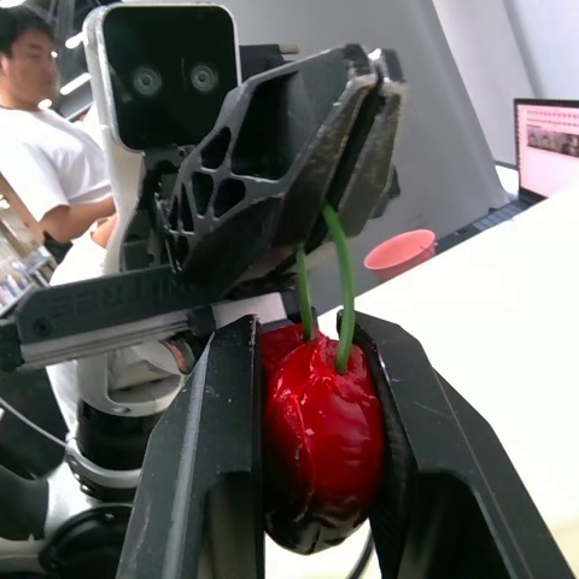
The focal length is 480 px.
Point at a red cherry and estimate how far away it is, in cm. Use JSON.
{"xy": [323, 427], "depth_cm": 6.3}
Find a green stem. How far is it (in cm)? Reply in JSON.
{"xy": [328, 214], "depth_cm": 7.3}
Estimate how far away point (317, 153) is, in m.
0.066
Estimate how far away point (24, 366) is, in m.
0.111
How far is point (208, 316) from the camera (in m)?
0.111
